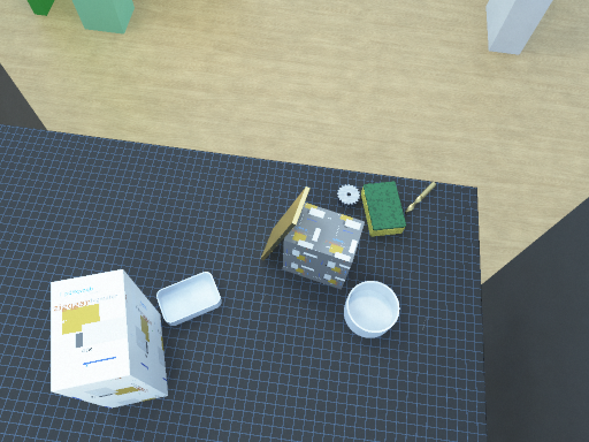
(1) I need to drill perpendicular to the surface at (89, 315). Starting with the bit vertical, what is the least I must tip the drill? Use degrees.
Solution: 0
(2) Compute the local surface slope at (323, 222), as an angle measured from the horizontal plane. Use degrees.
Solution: 0
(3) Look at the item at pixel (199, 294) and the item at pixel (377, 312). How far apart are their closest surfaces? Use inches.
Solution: 7.9
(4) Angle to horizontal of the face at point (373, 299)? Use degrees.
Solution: 0
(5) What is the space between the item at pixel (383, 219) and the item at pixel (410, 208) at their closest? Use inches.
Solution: 0.5
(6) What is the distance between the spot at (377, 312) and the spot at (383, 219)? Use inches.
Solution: 6.3
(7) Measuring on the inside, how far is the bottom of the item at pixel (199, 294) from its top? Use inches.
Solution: 0.8
